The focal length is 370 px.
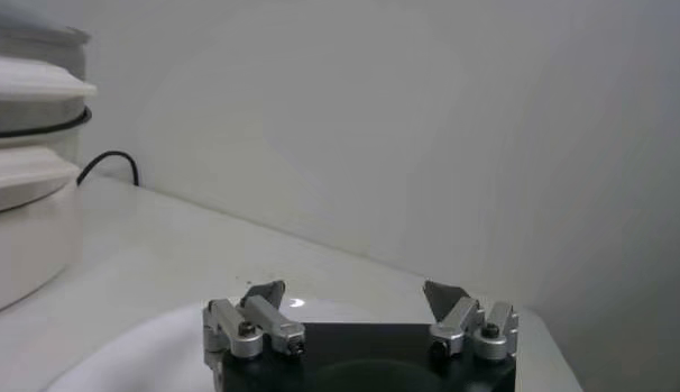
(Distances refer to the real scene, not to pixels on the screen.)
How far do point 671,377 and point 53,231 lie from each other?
0.731 metres

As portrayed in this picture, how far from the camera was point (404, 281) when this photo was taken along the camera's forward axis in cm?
49.5

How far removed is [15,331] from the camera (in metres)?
0.278

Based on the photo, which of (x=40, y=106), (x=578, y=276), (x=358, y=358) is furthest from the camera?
(x=578, y=276)

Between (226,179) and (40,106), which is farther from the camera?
(226,179)

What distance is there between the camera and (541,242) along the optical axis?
0.470 m

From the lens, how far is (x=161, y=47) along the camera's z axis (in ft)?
1.733

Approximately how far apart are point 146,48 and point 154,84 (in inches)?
1.99

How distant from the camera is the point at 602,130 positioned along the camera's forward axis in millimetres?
423

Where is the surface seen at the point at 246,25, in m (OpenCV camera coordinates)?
(-0.125, -0.227, 0.492)

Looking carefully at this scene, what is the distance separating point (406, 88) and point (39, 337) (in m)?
0.438

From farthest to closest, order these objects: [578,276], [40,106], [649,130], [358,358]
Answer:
1. [578,276]
2. [649,130]
3. [40,106]
4. [358,358]

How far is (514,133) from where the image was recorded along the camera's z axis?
0.445m

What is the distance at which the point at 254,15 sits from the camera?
48.6 centimetres

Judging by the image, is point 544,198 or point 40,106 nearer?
point 40,106

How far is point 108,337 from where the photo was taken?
0.293m

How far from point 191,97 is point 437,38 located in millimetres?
349

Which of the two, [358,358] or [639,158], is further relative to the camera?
[639,158]

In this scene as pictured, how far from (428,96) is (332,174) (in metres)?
0.162

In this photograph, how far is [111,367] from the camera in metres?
0.250

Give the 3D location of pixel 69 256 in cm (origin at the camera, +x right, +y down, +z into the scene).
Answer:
(-26.3, 5.9, 35.1)

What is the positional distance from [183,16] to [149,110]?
147 millimetres

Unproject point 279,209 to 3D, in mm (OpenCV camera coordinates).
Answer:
(-89, 20, 545)
